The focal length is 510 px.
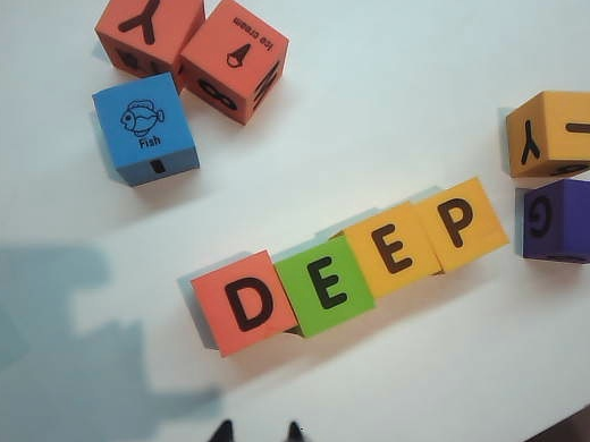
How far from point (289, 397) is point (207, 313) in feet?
0.310

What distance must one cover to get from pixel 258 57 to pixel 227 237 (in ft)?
0.406

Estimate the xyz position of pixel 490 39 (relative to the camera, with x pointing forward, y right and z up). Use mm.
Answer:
(417, 158, 147)

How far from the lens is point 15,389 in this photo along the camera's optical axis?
0.336m

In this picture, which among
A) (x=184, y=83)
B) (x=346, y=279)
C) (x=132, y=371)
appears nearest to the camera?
(x=346, y=279)

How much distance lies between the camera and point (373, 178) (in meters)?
0.387

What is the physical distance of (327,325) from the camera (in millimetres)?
317

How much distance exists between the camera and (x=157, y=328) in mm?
352

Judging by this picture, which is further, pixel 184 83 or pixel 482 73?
pixel 482 73

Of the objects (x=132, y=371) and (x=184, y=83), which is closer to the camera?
(x=132, y=371)

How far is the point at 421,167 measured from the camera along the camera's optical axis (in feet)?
1.288

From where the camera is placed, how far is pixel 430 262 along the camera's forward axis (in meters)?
0.330

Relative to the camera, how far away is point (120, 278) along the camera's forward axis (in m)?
0.355

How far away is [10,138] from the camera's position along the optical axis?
361mm

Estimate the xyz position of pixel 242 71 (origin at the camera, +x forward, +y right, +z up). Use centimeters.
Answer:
(33.4, -3.4, 9.5)

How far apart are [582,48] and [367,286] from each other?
285mm

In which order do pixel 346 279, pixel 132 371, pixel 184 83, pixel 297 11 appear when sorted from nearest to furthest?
pixel 346 279, pixel 132 371, pixel 184 83, pixel 297 11

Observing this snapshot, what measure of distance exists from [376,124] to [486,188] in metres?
0.099

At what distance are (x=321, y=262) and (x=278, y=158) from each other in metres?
0.098

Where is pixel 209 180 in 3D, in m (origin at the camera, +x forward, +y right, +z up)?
(0.372, -0.061, 0.029)

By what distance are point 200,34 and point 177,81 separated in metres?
0.040

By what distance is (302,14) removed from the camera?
1.315 ft

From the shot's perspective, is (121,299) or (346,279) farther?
(121,299)
